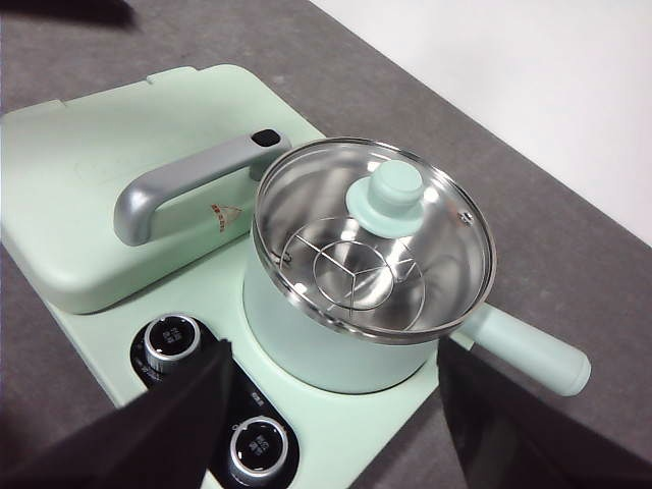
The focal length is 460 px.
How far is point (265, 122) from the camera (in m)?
0.415
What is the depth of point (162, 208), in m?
0.311
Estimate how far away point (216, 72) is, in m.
0.445
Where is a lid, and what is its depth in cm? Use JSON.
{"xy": [370, 267], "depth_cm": 34.5}
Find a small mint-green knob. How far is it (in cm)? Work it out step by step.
Location: (383, 201)
Edge pixels: (385, 161), (385, 236)
Size in pixels = 236 - 161 = 75 px
True size ≈ 4.3 cm
Distance = focal length * true size / size in pixels = 460 * 4.3 / 75 = 26.4 cm
